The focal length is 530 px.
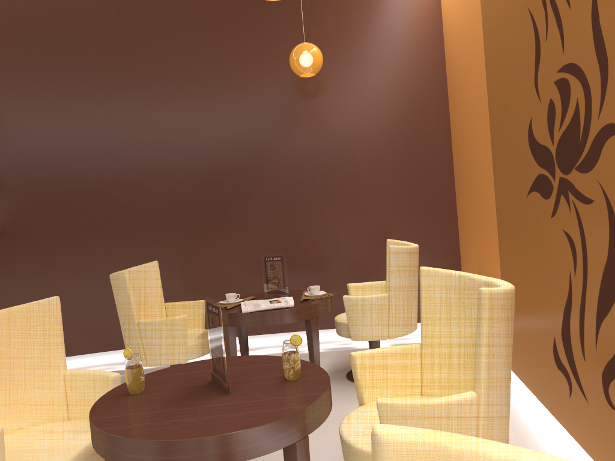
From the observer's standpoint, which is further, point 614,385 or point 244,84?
point 244,84

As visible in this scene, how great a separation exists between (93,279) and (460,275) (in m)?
4.03

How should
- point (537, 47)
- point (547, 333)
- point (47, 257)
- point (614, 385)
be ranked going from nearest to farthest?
point (614, 385)
point (537, 47)
point (547, 333)
point (47, 257)

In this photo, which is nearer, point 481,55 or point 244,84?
point 481,55

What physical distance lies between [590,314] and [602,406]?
378mm

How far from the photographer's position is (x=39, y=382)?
7.89 ft

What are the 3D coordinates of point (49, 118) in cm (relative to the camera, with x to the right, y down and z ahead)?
(-246, -107, 508)

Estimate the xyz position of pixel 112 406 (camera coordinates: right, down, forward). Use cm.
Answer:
(-70, 63, 190)

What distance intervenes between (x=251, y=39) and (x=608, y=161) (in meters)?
4.02

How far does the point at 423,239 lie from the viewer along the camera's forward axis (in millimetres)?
5251

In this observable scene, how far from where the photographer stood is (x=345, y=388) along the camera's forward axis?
3859 millimetres

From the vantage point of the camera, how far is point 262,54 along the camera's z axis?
5.26m

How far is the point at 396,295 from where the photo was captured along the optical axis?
376cm

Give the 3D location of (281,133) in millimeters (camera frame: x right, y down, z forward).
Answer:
(-259, -963, 5290)

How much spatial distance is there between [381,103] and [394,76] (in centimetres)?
29

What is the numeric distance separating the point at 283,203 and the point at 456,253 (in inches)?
69.7

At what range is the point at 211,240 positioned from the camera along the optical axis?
532 centimetres

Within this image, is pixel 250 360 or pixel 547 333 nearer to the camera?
pixel 250 360

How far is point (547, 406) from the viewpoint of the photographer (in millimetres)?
2933

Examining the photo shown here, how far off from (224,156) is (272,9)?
1.52 meters

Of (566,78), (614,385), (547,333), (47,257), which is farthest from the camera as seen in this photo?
(47,257)

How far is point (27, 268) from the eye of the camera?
5052 millimetres

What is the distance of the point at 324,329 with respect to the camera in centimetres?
546
